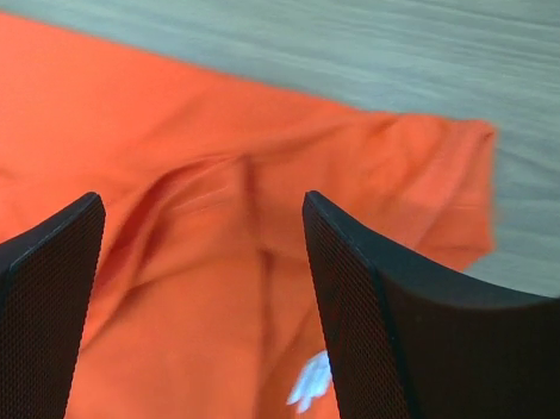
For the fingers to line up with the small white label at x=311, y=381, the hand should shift 1.9 in right.
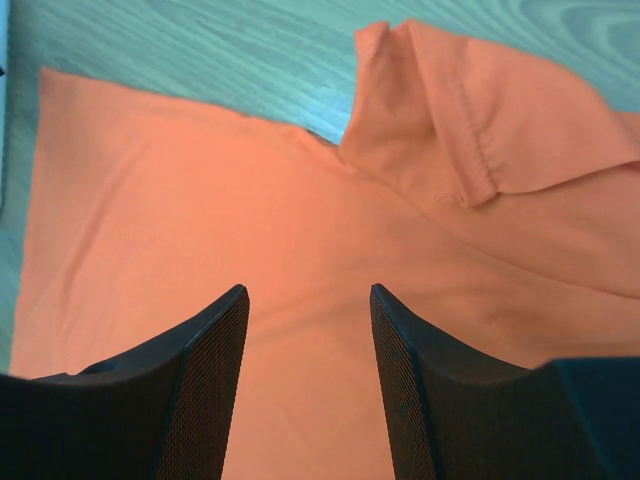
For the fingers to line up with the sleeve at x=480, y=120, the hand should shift 3.2 in right.
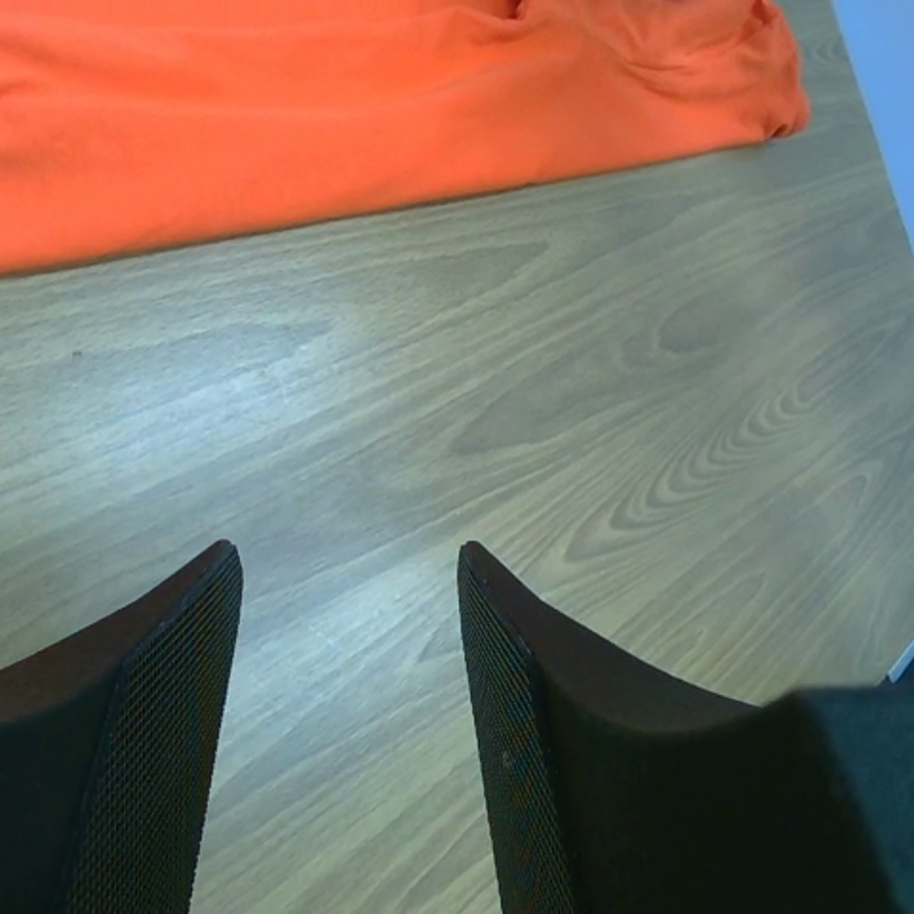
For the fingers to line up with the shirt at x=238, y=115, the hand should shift 1.7 in left.
